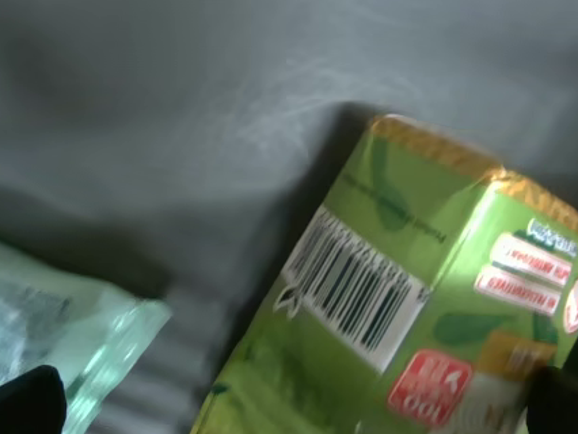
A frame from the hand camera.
Approaching the barcode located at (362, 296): gripper down or up in the image?
Answer:
up
So in this frame, is the barcode off to the right or the left of the gripper?
Answer:
right
